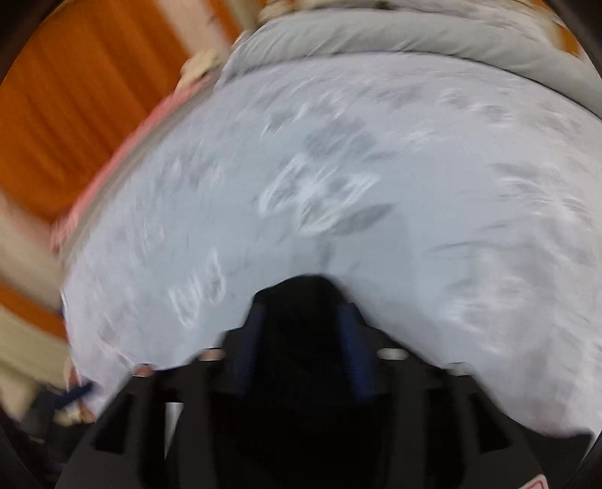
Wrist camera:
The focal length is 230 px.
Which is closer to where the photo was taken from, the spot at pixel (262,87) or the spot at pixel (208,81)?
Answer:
The spot at pixel (262,87)
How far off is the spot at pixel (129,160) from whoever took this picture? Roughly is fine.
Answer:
44 in
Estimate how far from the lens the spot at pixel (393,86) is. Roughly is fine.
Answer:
13 in
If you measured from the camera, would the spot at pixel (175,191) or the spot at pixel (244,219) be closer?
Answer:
The spot at pixel (244,219)
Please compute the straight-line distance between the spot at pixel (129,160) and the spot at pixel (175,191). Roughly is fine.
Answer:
50 in
